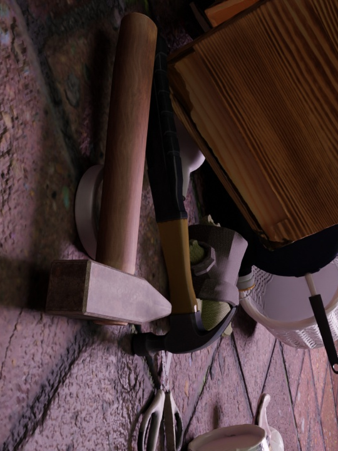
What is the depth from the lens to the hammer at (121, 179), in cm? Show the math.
Opposite edges: (125, 15), (125, 324)
Physical size across the view ~ 29.0 cm
Size in the image = 324 - 15 = 309 px
Focal length ~ 570 px
Depth = focal length * physical size / size in the image = 570 * 29.0 / 309 = 53.5 cm
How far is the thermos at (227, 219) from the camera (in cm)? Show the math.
Opposite edges: (201, 165), (253, 287)
Physical size across the view ~ 19.9 cm
Size in the image = sqrt((253 - 201)**2 + (287 - 165)**2) = 133 px
Depth = focal length * physical size / size in the image = 570 * 19.9 / 133 = 85.3 cm
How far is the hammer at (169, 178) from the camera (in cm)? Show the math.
Opposite edges: (159, 36), (137, 354)
Physical size across the view ~ 33.4 cm
Size in the image = sqrt((159 - 137)**2 + (354 - 36)**2) = 319 px
Depth = focal length * physical size / size in the image = 570 * 33.4 / 319 = 59.7 cm
